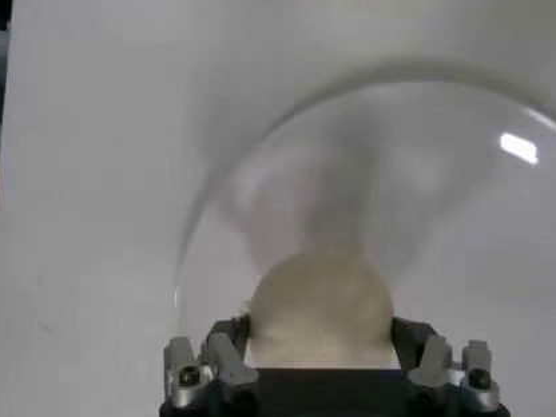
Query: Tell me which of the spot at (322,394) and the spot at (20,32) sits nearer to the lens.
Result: Looks like the spot at (322,394).
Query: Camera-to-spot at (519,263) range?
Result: Roughly 293 millimetres.
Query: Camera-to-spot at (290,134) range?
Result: 278 millimetres, roughly.
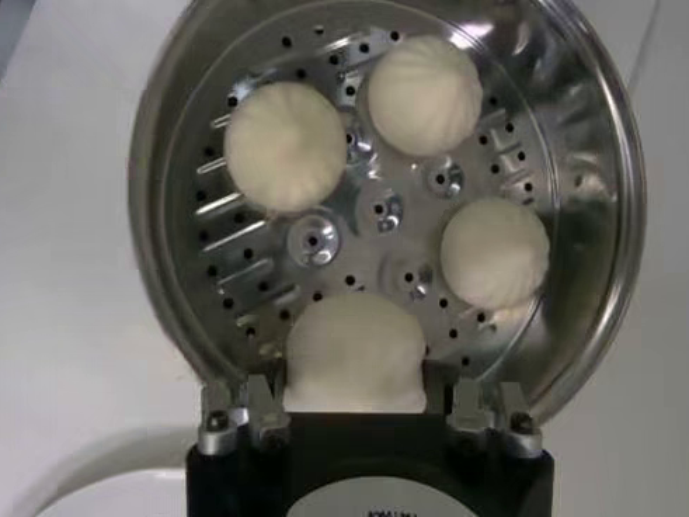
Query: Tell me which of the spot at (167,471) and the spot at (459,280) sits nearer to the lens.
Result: Looks like the spot at (459,280).
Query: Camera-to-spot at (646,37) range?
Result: Roughly 562 millimetres.
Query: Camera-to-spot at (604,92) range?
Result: 290 millimetres, roughly.
